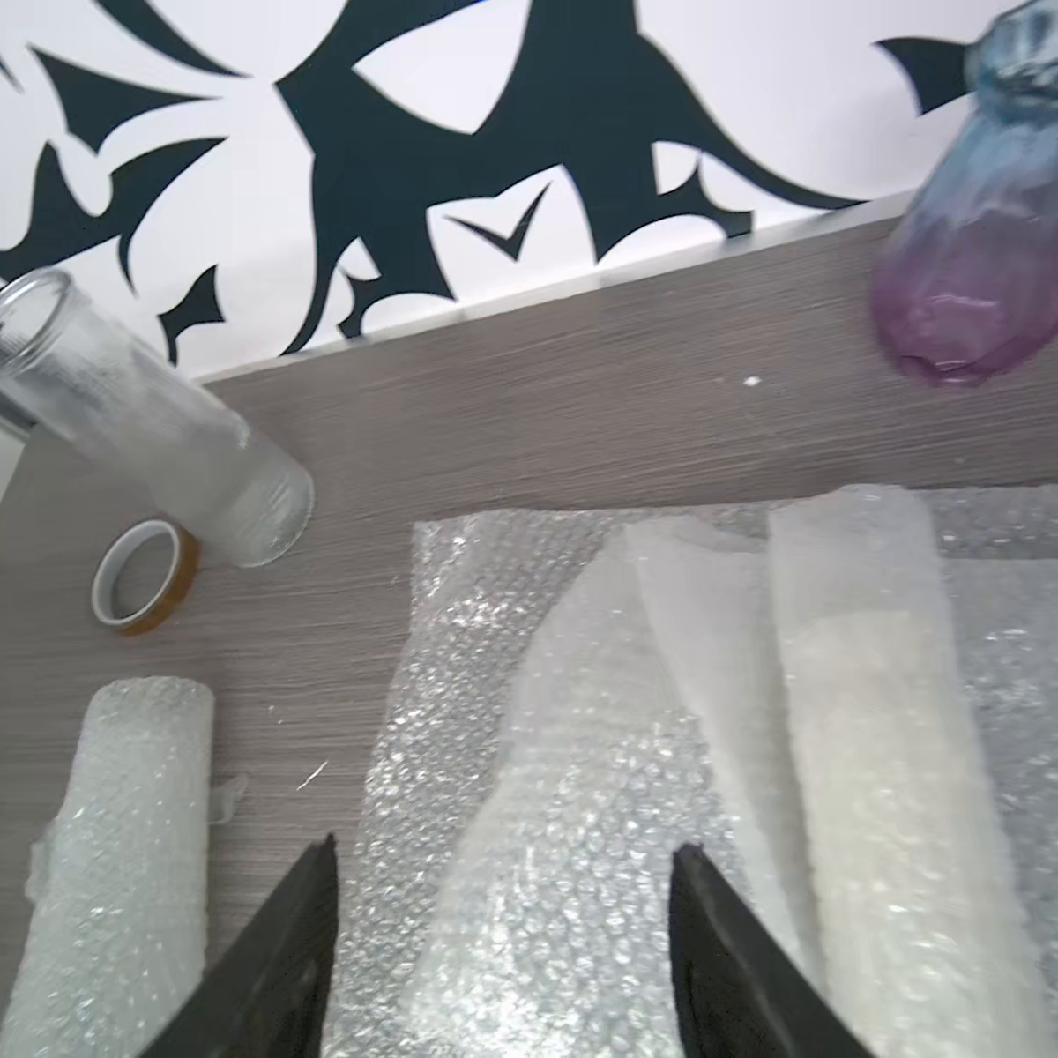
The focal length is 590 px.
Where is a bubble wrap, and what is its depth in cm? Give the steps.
Position in the image: (115, 942)
Endpoints: (41, 857), (205, 892)
Size in pixels = sqrt((205 - 41)^2 + (892 - 857)^2) = 168 px
True size: about 8.9 cm
Depth = focal length * true size / size in pixels = 590 * 8.9 / 168 = 31.3 cm
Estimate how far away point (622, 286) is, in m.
0.453
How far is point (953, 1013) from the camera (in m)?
0.183
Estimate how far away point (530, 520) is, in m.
0.385
